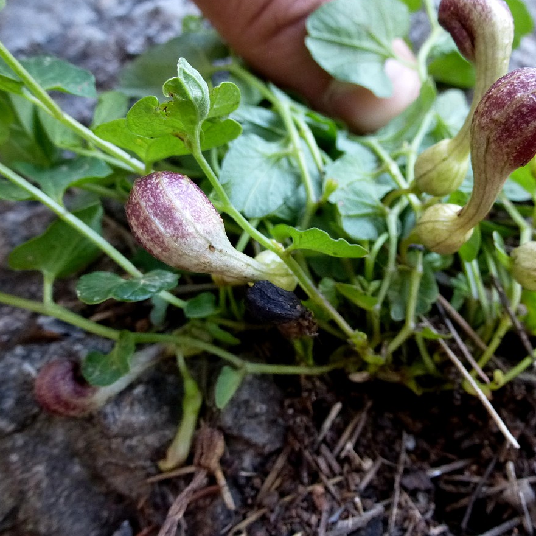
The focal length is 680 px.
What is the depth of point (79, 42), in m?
0.156
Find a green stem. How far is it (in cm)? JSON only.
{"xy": [73, 222], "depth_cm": 10.5}
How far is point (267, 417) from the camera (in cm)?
11.3
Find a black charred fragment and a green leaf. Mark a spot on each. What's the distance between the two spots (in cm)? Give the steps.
Black charred fragment: at (279, 310), depth ≈ 9.4 cm
Green leaf: at (33, 65), depth ≈ 11.3 cm
Difference across the image ≈ 5.7 cm
Depth difference = 11.3 - 9.4 = 1.9 cm
Straight-line distance = sqrt(difference across the image^2 + depth difference^2) = sqrt(5.7^2 + 1.9^2) = 6.0 cm
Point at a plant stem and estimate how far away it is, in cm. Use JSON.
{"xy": [269, 242], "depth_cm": 9.0}
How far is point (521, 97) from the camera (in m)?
0.078
